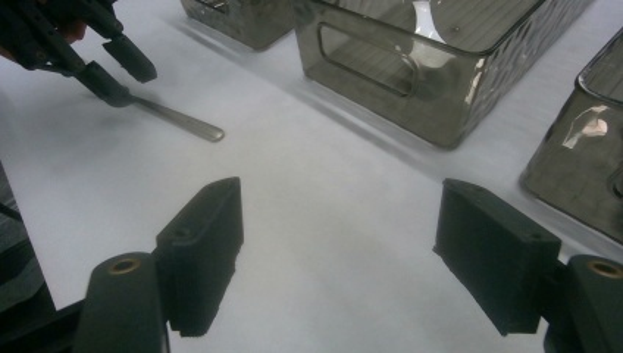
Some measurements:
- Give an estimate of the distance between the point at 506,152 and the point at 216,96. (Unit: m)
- roughly 0.237 m
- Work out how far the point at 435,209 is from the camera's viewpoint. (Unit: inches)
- roughly 7.7 in
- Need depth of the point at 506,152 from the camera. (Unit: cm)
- roughly 21.3 cm
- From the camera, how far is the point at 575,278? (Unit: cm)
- roughly 6.0 cm
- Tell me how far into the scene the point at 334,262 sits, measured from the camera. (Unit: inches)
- roughly 7.3 in
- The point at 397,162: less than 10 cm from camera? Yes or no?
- no
